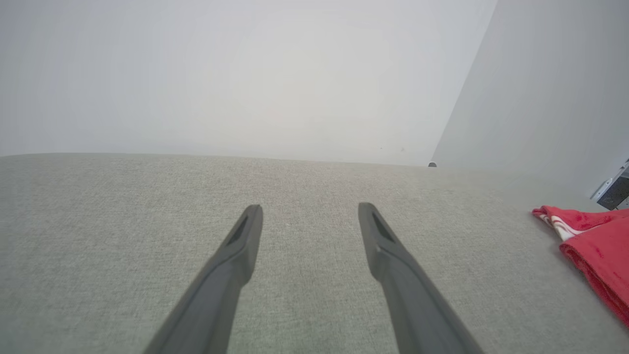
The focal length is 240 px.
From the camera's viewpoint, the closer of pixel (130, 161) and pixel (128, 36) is pixel (130, 161).
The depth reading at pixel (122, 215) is 8.9 in.
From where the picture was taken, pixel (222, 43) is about 18.0 in away.
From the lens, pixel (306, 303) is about 6.7 in away.
